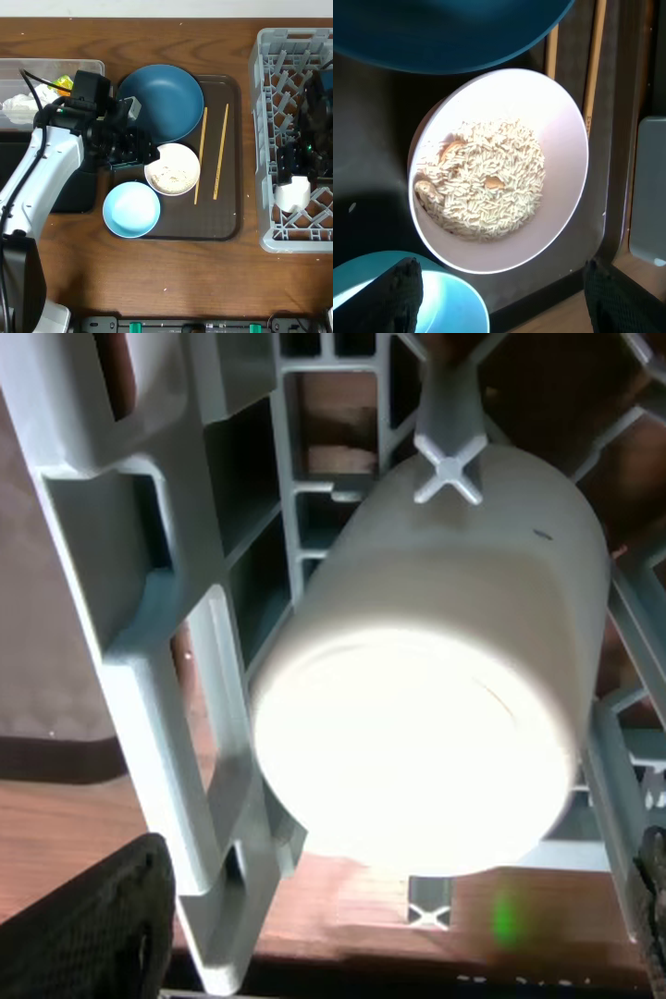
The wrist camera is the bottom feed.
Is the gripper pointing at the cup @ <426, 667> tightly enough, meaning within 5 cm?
yes
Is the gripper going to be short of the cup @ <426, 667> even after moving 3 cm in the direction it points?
no
